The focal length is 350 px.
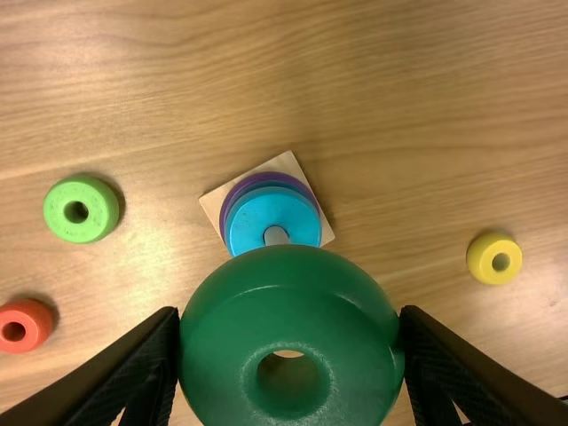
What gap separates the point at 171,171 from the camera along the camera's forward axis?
28.4 centimetres

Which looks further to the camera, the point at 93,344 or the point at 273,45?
the point at 93,344

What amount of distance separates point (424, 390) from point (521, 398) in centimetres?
1.6

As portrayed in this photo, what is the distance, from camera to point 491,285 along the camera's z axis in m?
0.342

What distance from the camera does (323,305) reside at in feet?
0.233

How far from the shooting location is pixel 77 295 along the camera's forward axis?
0.959 feet

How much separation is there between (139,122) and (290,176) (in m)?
0.128

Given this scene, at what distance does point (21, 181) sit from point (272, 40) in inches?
8.98

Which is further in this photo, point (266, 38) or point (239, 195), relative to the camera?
point (266, 38)

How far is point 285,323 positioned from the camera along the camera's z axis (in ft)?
0.233

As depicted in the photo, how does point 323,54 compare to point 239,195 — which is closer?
point 239,195

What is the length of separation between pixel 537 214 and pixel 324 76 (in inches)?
9.72

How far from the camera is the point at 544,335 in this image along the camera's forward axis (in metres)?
0.361

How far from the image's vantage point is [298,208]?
227 mm

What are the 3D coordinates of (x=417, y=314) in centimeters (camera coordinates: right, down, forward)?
(3.0, 2.4, 8.0)

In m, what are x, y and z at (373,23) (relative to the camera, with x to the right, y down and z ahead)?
(0.071, -0.154, 0.283)

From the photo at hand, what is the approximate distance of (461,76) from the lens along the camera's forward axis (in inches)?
11.85
